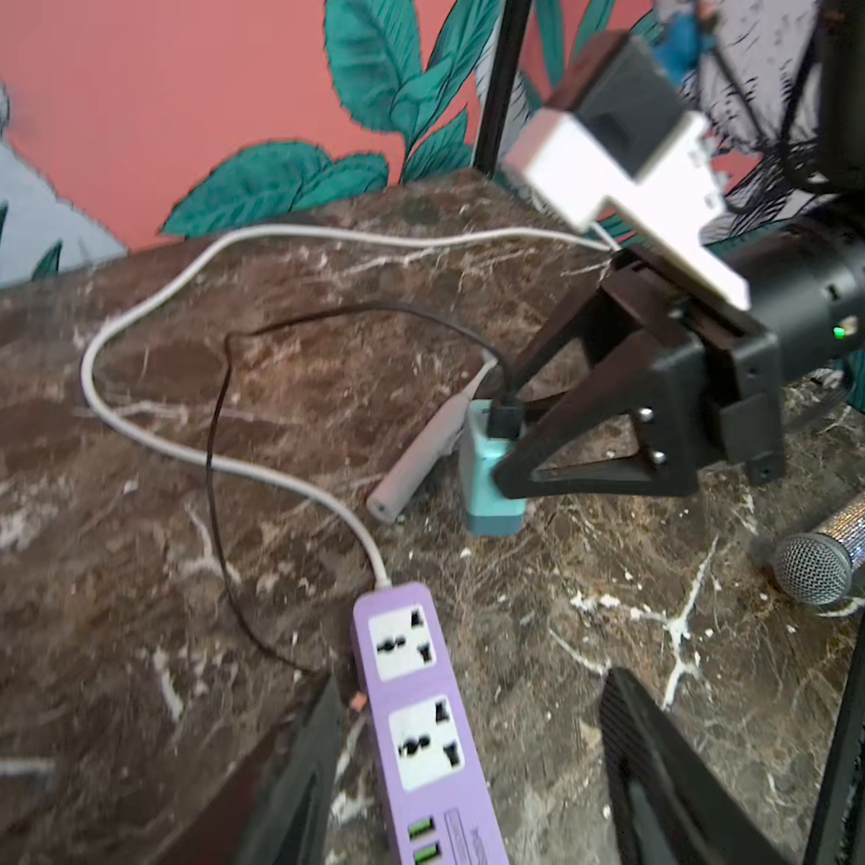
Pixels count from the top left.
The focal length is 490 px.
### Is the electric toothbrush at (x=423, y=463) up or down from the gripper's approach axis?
down

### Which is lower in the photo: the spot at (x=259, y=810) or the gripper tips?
the spot at (x=259, y=810)

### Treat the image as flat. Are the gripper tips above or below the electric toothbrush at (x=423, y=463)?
below

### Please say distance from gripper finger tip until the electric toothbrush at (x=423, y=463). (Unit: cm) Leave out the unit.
29.0

